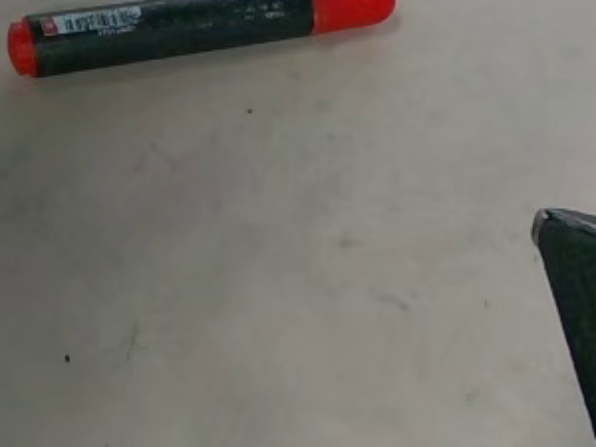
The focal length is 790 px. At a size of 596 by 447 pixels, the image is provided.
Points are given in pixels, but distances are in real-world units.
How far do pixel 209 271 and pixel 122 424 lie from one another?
43mm

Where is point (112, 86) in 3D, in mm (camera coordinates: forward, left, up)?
(209, 51, 38)

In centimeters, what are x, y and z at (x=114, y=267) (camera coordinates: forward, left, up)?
(18.7, 4.4, -1.1)

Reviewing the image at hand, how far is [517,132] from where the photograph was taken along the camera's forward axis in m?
0.235

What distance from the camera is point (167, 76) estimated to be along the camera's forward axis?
0.705 ft

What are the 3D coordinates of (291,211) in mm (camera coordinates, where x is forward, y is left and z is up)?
(206, 2, 3)

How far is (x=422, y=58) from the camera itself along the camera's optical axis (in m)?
0.239

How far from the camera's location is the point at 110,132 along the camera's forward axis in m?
0.203

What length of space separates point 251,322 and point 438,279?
5.1 cm

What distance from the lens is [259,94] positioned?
22.0cm

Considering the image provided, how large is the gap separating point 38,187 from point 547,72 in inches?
6.10

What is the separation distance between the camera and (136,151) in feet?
0.664

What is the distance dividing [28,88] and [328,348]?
103 millimetres

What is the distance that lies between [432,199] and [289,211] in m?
0.040

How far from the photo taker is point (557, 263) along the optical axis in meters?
0.105

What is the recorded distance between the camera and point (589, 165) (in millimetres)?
235

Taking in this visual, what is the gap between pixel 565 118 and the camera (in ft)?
0.790
